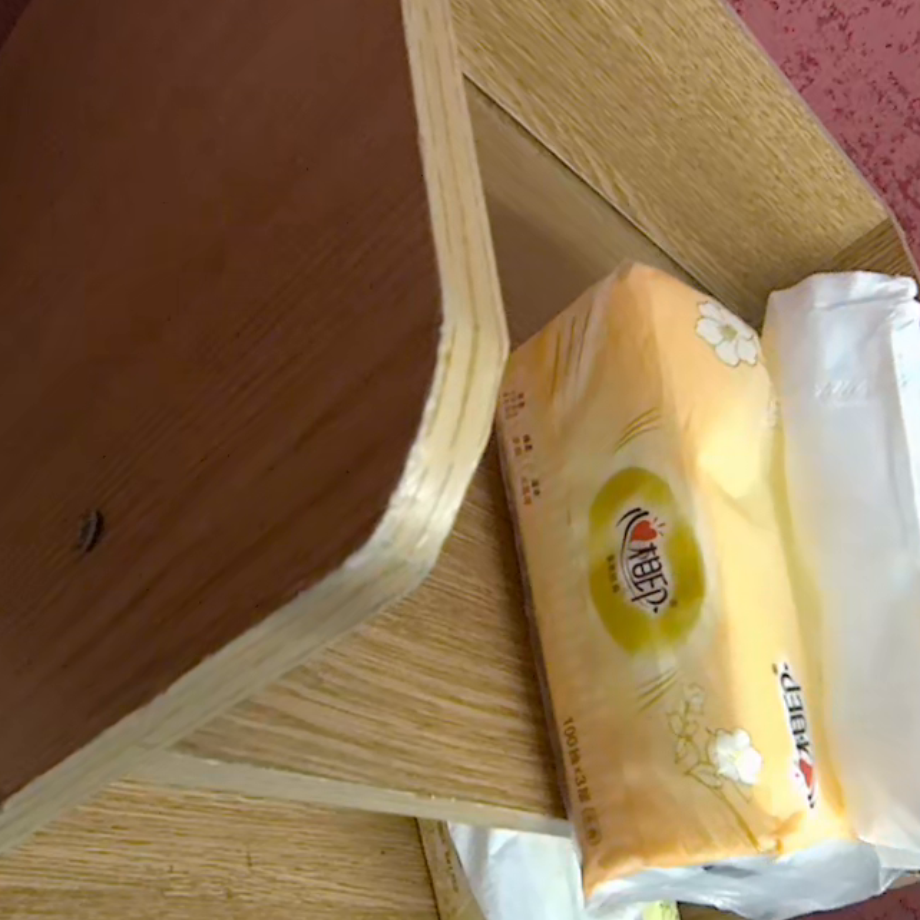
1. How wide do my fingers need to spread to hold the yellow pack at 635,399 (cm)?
Something like 5.8 centimeters.
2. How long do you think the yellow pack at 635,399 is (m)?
About 0.121 meters.
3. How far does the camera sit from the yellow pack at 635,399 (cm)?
Roughly 21.4 centimeters.
